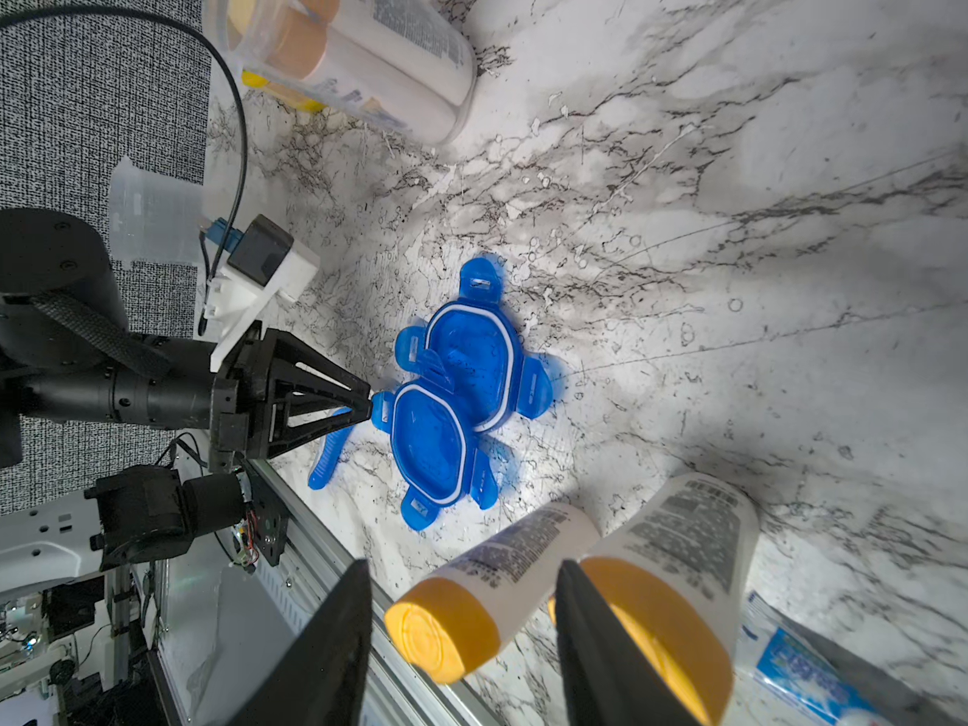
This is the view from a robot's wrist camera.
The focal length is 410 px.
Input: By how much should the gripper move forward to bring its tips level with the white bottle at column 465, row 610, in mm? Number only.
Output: 29
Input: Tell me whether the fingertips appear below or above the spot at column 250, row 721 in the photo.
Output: Above
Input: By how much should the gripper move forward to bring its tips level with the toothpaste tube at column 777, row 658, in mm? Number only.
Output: 34
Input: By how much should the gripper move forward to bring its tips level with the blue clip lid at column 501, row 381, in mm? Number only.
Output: 159
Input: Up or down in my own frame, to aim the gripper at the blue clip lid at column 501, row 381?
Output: down
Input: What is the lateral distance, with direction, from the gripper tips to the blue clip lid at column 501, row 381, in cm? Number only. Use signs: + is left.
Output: -2.1
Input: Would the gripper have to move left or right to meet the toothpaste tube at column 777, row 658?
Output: right
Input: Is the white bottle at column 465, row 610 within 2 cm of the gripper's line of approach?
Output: No
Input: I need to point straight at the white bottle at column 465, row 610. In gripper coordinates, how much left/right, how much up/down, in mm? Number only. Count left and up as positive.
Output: (1, -53)
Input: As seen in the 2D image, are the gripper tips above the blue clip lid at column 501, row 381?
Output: No
